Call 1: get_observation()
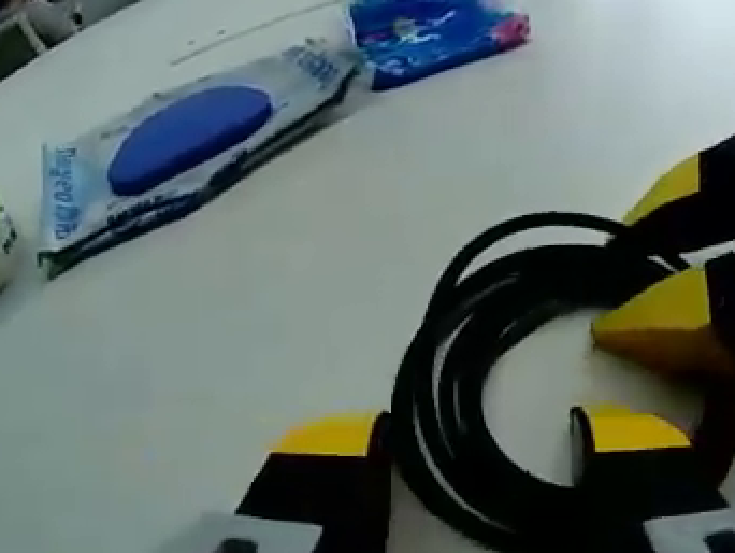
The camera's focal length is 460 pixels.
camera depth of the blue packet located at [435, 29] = 11.3 inches
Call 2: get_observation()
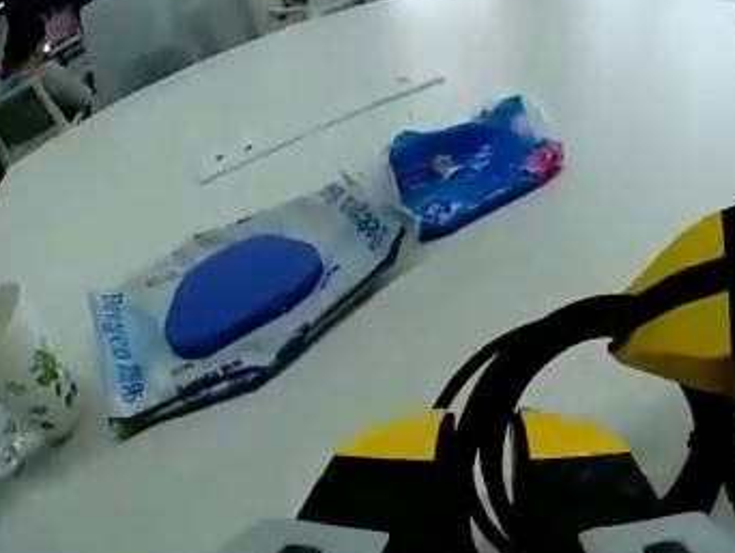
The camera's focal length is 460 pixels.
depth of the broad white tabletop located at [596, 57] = 18.4 inches
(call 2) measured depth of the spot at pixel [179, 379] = 9.5 inches
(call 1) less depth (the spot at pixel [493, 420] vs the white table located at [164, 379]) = The spot at pixel [493, 420]
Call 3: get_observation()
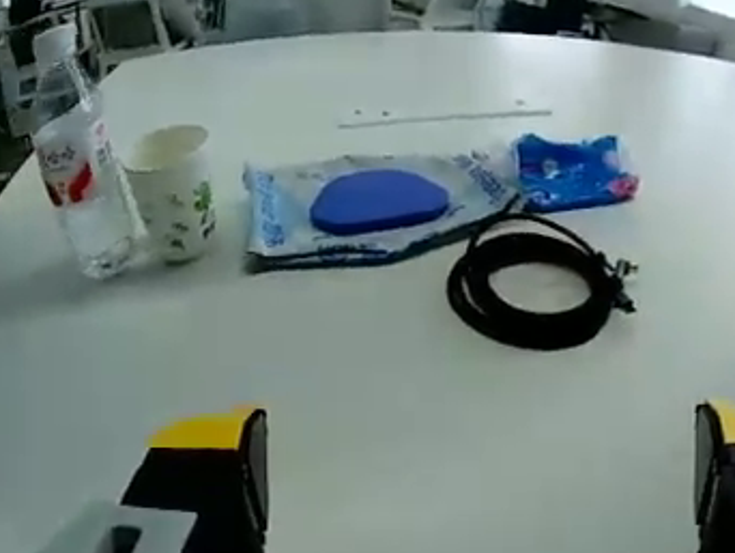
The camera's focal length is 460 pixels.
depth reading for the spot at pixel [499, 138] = 19.1 inches
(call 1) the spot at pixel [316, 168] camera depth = 8.8 inches
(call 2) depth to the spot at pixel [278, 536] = 2.6 inches
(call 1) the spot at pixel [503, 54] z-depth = 10.9 inches
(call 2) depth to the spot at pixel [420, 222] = 11.3 inches
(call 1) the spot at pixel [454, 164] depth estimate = 8.1 inches
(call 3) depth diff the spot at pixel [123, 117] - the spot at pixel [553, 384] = 13.6 inches
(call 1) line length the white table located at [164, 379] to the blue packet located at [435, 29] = 10.9 inches
